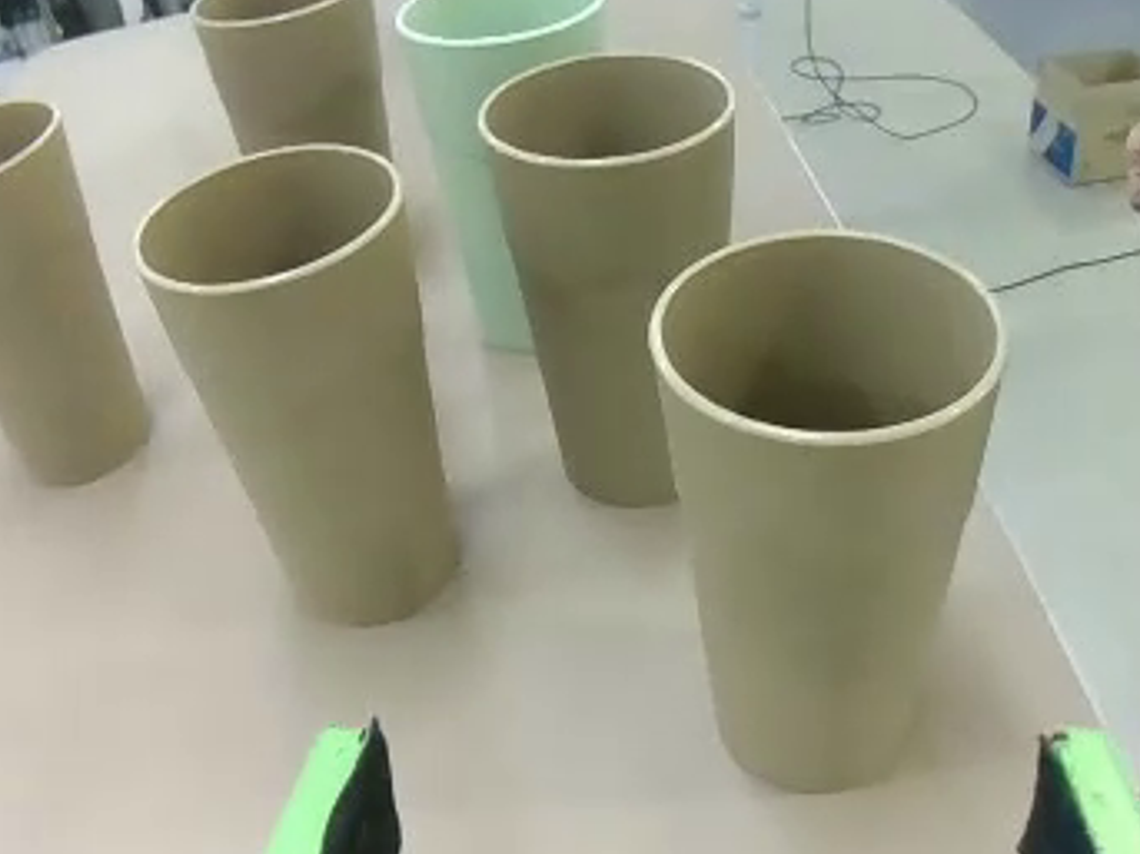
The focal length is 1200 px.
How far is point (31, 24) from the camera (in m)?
2.261
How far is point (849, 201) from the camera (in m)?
2.441
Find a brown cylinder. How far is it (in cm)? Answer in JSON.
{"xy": [603, 174], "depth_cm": 36.4}
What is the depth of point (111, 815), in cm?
37.4
